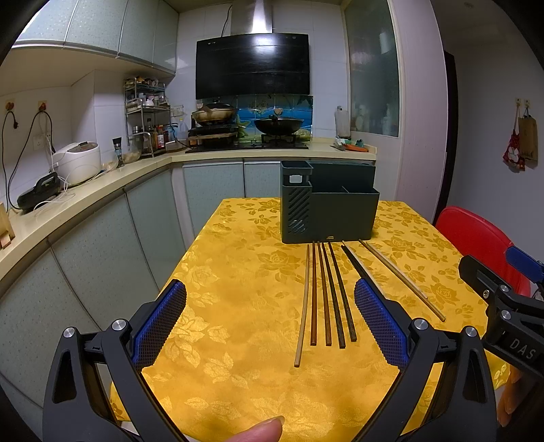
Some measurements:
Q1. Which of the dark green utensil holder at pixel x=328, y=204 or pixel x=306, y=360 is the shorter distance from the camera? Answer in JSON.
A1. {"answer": "pixel x=306, y=360"}

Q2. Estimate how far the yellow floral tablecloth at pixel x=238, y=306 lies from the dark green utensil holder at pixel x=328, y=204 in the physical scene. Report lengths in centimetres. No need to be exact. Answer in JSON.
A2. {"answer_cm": 25}

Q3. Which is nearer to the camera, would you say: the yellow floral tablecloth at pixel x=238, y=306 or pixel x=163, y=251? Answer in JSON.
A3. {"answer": "yellow floral tablecloth at pixel x=238, y=306"}

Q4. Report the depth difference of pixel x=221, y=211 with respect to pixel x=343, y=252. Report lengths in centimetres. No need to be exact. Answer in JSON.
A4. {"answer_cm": 19}

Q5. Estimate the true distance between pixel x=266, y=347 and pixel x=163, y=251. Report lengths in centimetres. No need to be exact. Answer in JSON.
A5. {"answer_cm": 102}

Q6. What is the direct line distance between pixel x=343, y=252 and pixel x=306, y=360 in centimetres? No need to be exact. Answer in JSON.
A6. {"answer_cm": 25}

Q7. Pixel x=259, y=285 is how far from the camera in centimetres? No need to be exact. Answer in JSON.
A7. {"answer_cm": 33}

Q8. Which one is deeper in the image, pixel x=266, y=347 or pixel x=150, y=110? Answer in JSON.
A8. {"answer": "pixel x=150, y=110"}

